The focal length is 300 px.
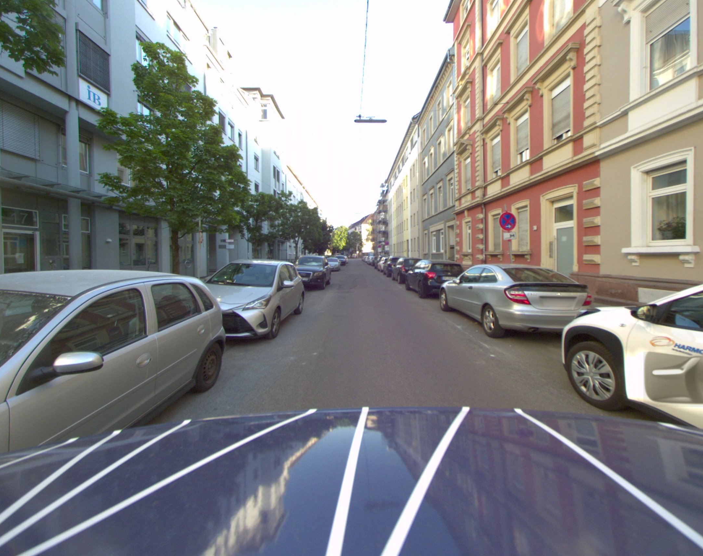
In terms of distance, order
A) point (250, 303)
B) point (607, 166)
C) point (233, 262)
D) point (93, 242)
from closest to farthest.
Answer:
point (250, 303) → point (607, 166) → point (93, 242) → point (233, 262)

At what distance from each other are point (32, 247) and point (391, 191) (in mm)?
47838

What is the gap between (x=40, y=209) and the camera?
989 cm

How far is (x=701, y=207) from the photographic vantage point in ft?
17.6

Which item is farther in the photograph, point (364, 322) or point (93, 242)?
point (93, 242)

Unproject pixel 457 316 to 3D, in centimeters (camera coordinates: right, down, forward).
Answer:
(302, 106, 833)

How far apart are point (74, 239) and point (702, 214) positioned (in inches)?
652

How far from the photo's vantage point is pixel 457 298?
7151 millimetres

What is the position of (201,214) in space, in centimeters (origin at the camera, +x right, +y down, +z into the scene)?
(-505, -218, 1021)

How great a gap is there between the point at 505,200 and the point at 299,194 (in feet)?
146

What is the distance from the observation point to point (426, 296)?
10.4 metres

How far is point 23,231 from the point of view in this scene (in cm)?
944

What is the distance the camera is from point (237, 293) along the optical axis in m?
5.94

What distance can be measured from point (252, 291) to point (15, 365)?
4324mm

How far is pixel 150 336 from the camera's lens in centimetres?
289

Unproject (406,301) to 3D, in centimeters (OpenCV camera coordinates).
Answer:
(207, 83, 1095)

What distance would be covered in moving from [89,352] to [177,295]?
115 centimetres

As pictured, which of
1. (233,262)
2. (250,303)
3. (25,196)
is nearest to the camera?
(250,303)

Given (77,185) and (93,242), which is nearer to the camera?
(77,185)

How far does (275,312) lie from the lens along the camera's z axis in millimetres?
6029

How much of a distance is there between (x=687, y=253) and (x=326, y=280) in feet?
41.5

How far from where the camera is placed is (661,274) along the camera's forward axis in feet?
20.5

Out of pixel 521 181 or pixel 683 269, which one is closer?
pixel 683 269
